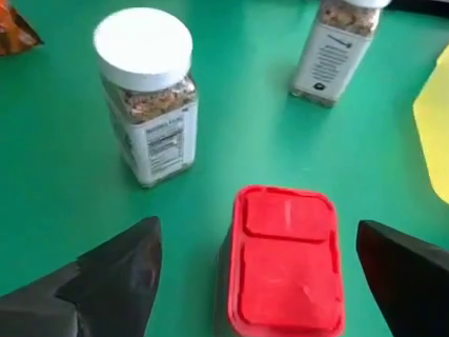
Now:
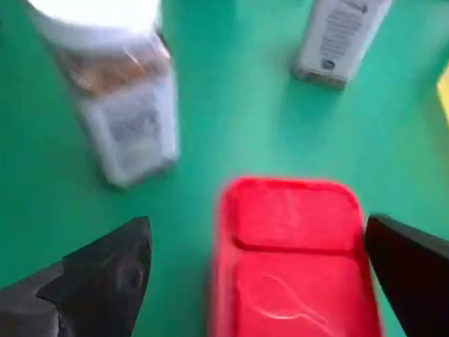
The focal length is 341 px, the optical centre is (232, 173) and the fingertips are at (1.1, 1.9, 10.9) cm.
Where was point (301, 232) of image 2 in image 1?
[292, 225]
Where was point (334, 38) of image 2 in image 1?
[325, 66]
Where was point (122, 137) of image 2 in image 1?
[155, 150]
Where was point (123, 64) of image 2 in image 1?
[163, 98]
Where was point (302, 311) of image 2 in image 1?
[291, 282]
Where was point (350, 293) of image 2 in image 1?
[326, 270]
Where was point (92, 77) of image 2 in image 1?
[138, 107]
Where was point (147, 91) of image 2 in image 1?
[178, 116]
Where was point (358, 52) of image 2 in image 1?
[344, 77]
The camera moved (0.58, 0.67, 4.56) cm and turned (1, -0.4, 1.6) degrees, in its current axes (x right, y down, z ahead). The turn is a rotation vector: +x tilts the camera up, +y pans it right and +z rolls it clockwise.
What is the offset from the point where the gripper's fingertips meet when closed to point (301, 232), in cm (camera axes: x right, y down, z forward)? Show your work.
Match in image 1: (292, 225)
Lens distortion: small
Corrected for the turn = (292, 225) rotated by (-1, 0.4, -1.6) degrees = (296, 229)
Parallax in x = 296 - 301 = -5 px, too small to triangulate
Depth by eye ~ 10.5 cm
Right of the camera = (x - centre x) * depth / focal length = (301 - 232) * 10.5 / 341 = 2.1 cm
Down from the camera = (y - centre y) * depth / focal length = (232 - 173) * 10.5 / 341 = 1.8 cm
Offset = (right, down, depth) - fingertips = (2.1, 1.8, 10.5) - (1.1, 1.9, 10.9) = (1.0, -0.1, -0.4) cm
Between the fingers? yes
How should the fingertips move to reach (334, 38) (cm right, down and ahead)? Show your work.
Match in image 1: (325, 66)
Lens distortion: small
Corrected for the turn = (325, 66) rotated by (-1, 0.4, -1.6) degrees = (324, 70)
Parallax in y = 70 - 38 = 32 px
Pixels from centre = 70 - 173 = -103 px
Depth = (focal length * move down - pixels from centre * move ahead) / parallax = (341 * 0.67 - (-103) * 4.56) / 32 = (228.47 - (-469.68)) / 32 = 698.15 / 32 = 21.8 cm
Right of the camera = (x - centre x) * depth / focal length = (334 - 232) * 21.8 / 341 = 6.5 cm
Down from the camera = (y - centre y) * depth / focal length = (38 - 173) * 21.8 / 341 = -8.6 cm
Offset = (right, down, depth) - fingertips = (6.5, -8.6, 21.8) - (1.1, 1.9, 10.9) = (5.4, -10.5, 10.9) cm
Between the fingers? no
